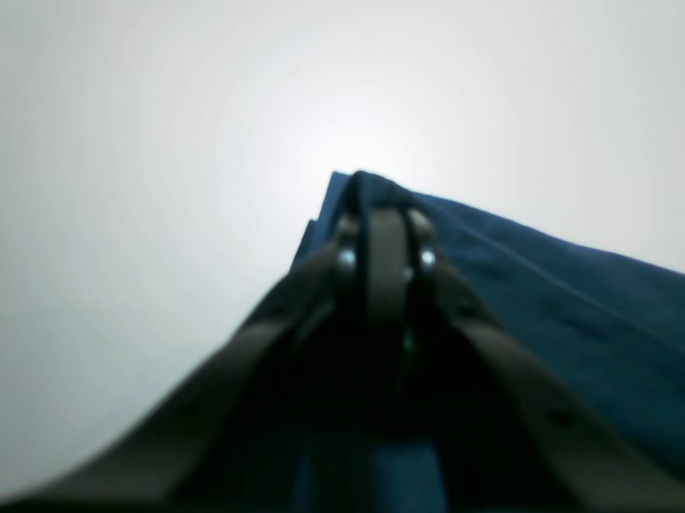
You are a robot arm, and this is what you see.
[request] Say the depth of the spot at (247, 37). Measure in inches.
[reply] 8.8 in
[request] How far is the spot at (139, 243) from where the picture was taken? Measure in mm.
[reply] 186 mm
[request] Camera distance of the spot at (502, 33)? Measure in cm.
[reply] 22.8 cm
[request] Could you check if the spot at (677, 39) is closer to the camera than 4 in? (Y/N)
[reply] N
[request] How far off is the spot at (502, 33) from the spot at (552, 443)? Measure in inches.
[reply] 9.0 in
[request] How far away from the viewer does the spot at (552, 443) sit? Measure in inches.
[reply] 2.2 in
